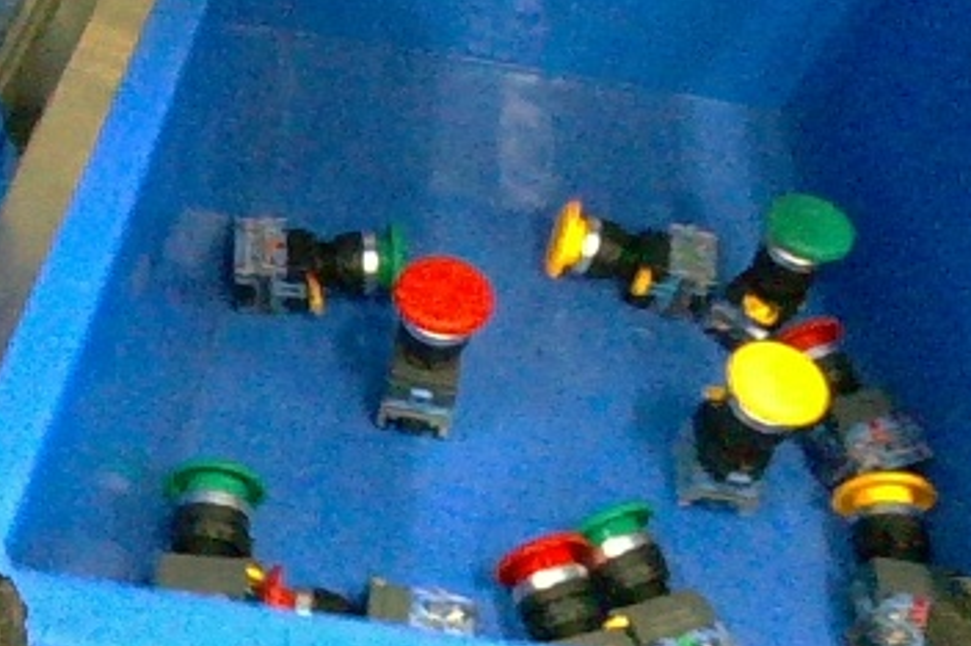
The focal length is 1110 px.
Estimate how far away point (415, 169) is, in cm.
58.4
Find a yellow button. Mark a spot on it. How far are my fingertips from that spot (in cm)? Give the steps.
Where the fingertips would meet: pixel (473, 565), depth ≈ 10.2 cm
Yellow button: pixel (776, 387), depth ≈ 41.4 cm
Forward = object depth - fingertip depth = 41.4 - 10.2 = 31.2 cm
Right of the fingertips ≈ 14.6 cm
Down from the fingertips ≈ -1.0 cm
Distance = sqrt(forward^2 + right^2 + down^2) = sqrt(31.2^2 + 14.6^2 + (-1.0)^2) = 34.5 cm
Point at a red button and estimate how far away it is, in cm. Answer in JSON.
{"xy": [442, 299], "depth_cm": 42.5}
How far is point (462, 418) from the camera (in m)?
0.48
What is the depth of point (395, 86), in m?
0.63
